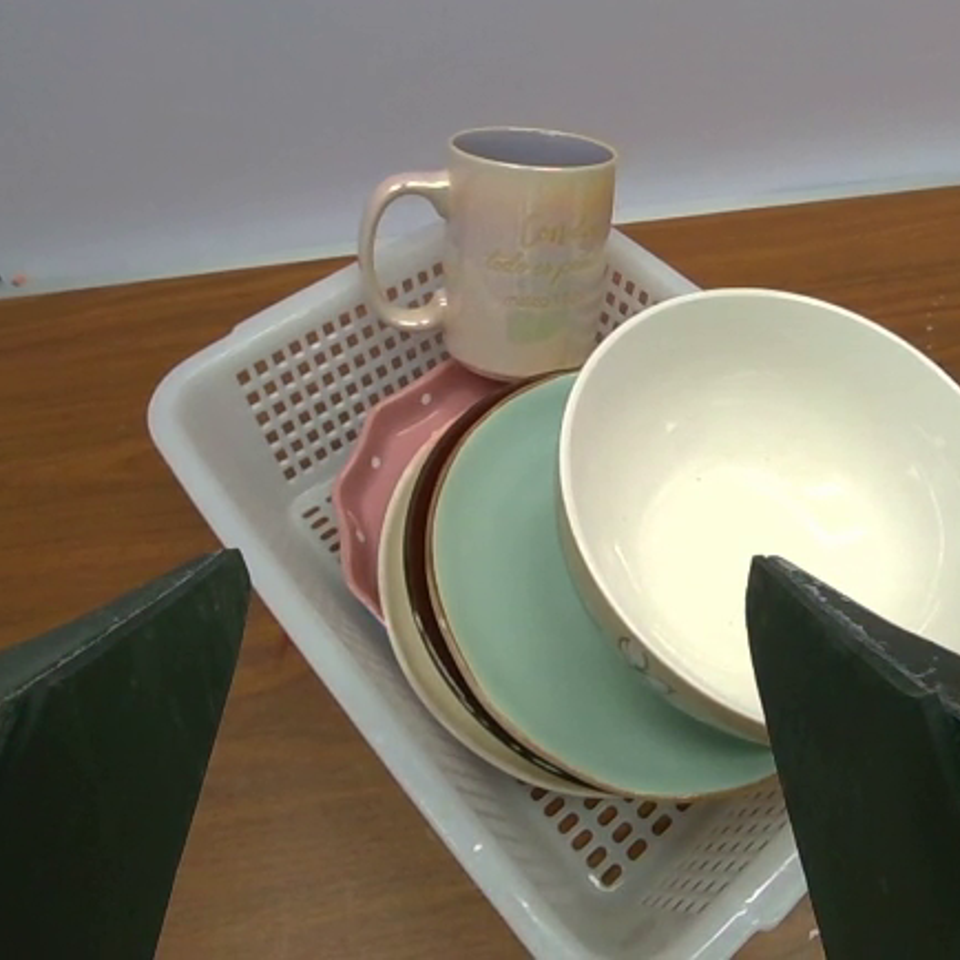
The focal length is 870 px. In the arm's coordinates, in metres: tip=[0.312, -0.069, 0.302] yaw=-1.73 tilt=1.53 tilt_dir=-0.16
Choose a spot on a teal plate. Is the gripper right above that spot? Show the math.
Teal plate: at (538, 662)
Going straight down, the gripper lands at: (518, 854)
Error right in the image ≈ 0.007 m
Error up in the image ≈ 0.072 m
Image right, in the arm's axes = (cos(yaw), sin(yaw)) = (cos(-1.73), sin(-1.73)) = (-0.159, -0.987)
Image up, in the arm's axes = (-sin(yaw), cos(yaw)) = (0.987, -0.159)
Move = error right · image right + error up · image up = 0.007 · (-0.159, -0.987) + 0.072 · (0.987, -0.159) = (0.070, -0.018) m
Goal = tip + move = (0.312, -0.069) + (0.070, -0.018) = (0.382, -0.087) m
Length of the move = √(0.070² + (-0.018)²) = 0.072 m
Lined up (within 0.02 m)? 0.072 ≥ 0.02, so no
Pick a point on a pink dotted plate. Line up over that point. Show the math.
Pink dotted plate: at (410, 419)
Going straight down, the gripper lands at: (518, 854)
Error right in the image ≈ -0.062 m
Error up in the image ≈ 0.231 m
Image right, in the arm's axes = (cos(yaw), sin(yaw)) = (cos(-1.73), sin(-1.73)) = (-0.159, -0.987)
Image up, in the arm's axes = (-sin(yaw), cos(yaw)) = (0.987, -0.159)
Move = error right · image right + error up · image up = -0.062 · (-0.159, -0.987) + 0.231 · (0.987, -0.159) = (0.238, 0.024) m
Goal = tip + move = (0.312, -0.069) + (0.238, 0.024) = (0.550, -0.045) m
Length of the move = √(0.238² + 0.024²) = 0.239 m
Lined up already (within 0.02 m)? 0.239 ≥ 0.02, so no
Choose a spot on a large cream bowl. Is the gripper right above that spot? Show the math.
Large cream bowl: at (744, 423)
Going straight down, the gripper lands at: (518, 854)
Error right in the image ≈ 0.098 m
Error up in the image ≈ 0.168 m
Image right, in the arm's axes = (cos(yaw), sin(yaw)) = (cos(-1.73), sin(-1.73)) = (-0.159, -0.987)
Image up, in the arm's axes = (-sin(yaw), cos(yaw)) = (0.987, -0.159)
Move = error right · image right + error up · image up = 0.098 · (-0.159, -0.987) + 0.168 · (0.987, -0.159) = (0.150, -0.123) m
Goal = tip + move = (0.312, -0.069) + (0.150, -0.123) = (0.462, -0.192) m
Length of the move = √(0.150² + (-0.123)²) = 0.194 m
Lined up (within 0.02 m)? 0.194 ≥ 0.02, so no
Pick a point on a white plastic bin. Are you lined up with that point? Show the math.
White plastic bin: at (253, 423)
Going straight down, the gripper lands at: (518, 854)
Error right in the image ≈ -0.142 m
Error up in the image ≈ 0.216 m
Image right, in the arm's axes = (cos(yaw), sin(yaw)) = (cos(-1.73), sin(-1.73)) = (-0.159, -0.987)
Image up, in the arm's axes = (-sin(yaw), cos(yaw)) = (0.987, -0.159)
Move = error right · image right + error up · image up = -0.142 · (-0.159, -0.987) + 0.216 · (0.987, -0.159) = (0.236, 0.106) m
Goal = tip + move = (0.312, -0.069) + (0.236, 0.106) = (0.548, 0.037) m
Length of the move = √(0.236² + 0.106²) = 0.259 m
Lined up (within 0.02 m)? 0.259 ≥ 0.02, so no
